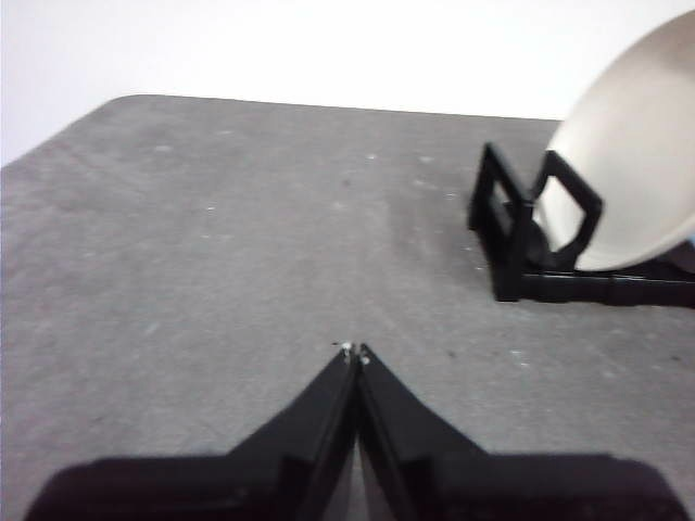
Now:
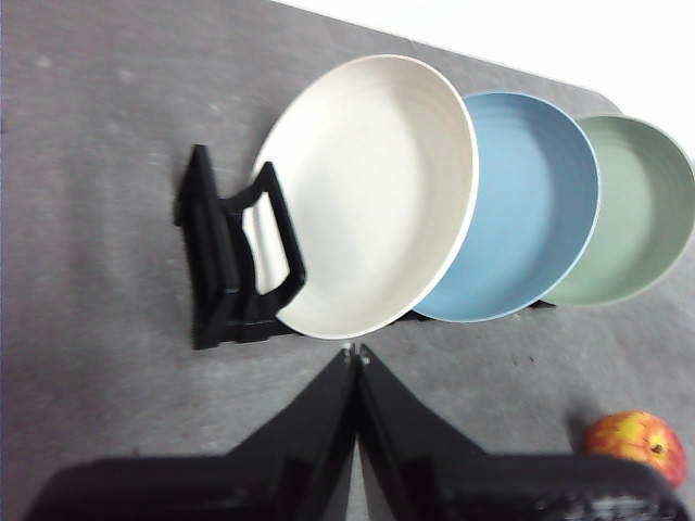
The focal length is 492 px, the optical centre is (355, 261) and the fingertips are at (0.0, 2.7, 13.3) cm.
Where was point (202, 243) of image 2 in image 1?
[495, 219]
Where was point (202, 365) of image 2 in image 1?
[505, 309]
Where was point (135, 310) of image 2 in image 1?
[442, 272]
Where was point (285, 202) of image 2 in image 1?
[573, 168]
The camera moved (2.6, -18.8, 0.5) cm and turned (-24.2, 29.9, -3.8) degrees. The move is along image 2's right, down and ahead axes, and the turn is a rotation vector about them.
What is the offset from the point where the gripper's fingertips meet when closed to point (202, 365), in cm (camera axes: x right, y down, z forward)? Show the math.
Same point in image 1: (505, 309)
Lens distortion: small
Corrected for the turn = (505, 309) rotated by (24.2, -29.9, 3.8) degrees = (243, 93)
Disparity in y = 93 - 365 = -272 px
Pixels from centre = 93 - 261 = -168 px
Depth = (focal length × move down - pixels from centre × move ahead) / disparity = (492 × (-18.8) - (-168) × 0.5) / (-272) = (-9249.6 - (-84)) / (-272) = -9165.6 / (-272) = 33.7 cm
Right of the camera = (x - centre x) × depth / focal length = (202 - 355) × 33.7 / 492 = -10.5 cm
Down from the camera = (y - centre y) × depth / focal length = (365 - 261) × 33.7 / 492 = 7.1 cm
Offset = (right, down, depth) - fingertips = (-10.5, 7.1, 33.7) - (0.0, 2.7, 13.3) = (-10.5, 4.4, 20.4) cm
Between the fingers? no
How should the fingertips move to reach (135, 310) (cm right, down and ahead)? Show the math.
Same point in image 1: (442, 272)
Lens distortion: small
Corrected for the turn = (442, 272) rotated by (24.2, -29.9, 3.8) degrees = (176, 40)
Disparity in y = 40 - 310 = -270 px
Pixels from centre = 40 - 261 = -221 px
Depth = (focal length × move down - pixels from centre × move ahead) / disparity = (492 × (-18.8) - (-221) × 0.5) / (-270) = (-9249.6 - (-110.5)) / (-270) = -9139.1 / (-270) = 33.8 cm
Right of the camera = (x - centre x) × depth / focal length = (135 - 355) × 33.8 / 492 = -15.1 cm
Down from the camera = (y - centre y) × depth / focal length = (310 - 261) × 33.8 / 492 = 3.4 cm
Offset = (right, down, depth) - fingertips = (-15.1, 3.4, 33.8) - (0.0, 2.7, 13.3) = (-15.1, 0.7, 20.5) cm
Between the fingers? no
